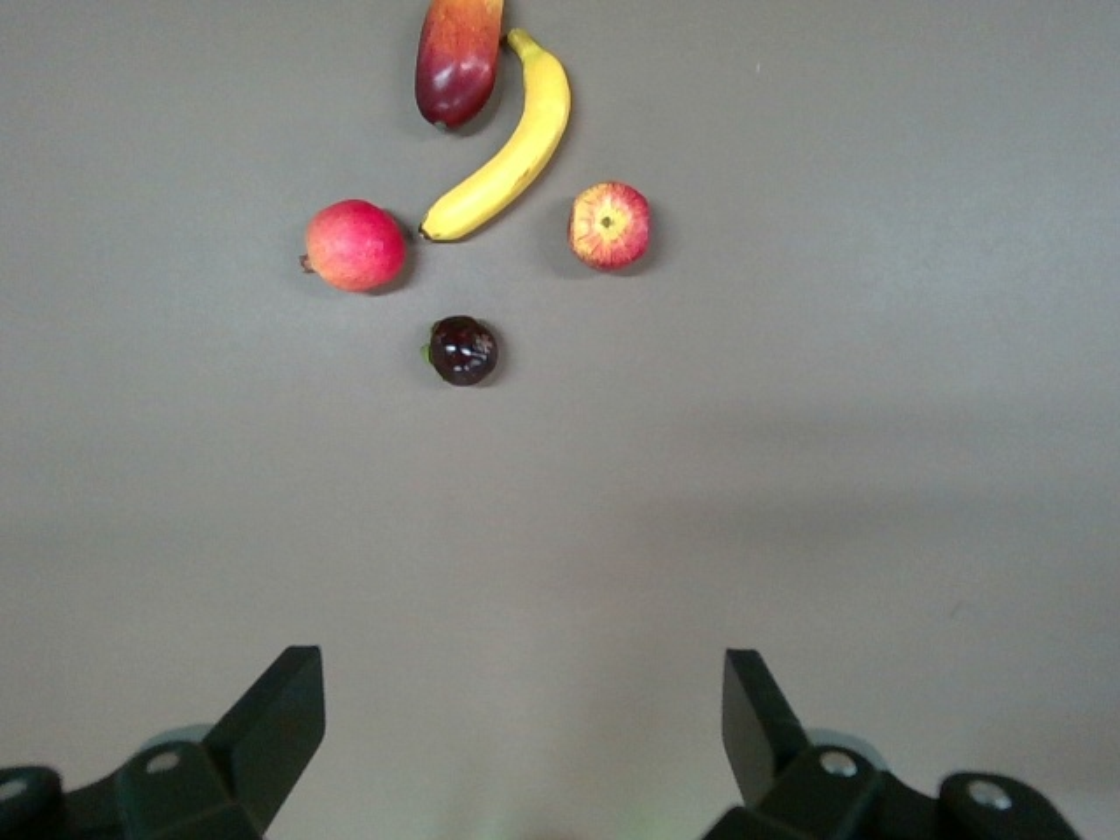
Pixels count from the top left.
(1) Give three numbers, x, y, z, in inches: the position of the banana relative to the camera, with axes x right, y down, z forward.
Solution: (-3.2, -7.3, 22.4)
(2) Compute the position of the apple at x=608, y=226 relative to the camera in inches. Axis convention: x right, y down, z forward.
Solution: (1.3, -6.3, 21.3)
